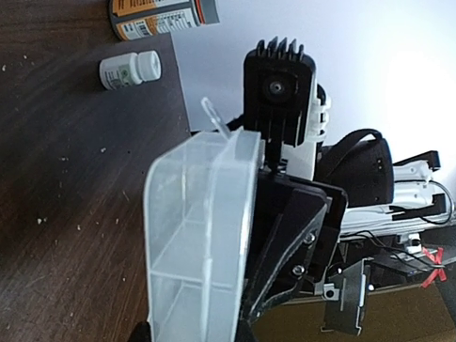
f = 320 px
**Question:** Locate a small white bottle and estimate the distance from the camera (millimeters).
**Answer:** <130, 69>, 256 millimeters

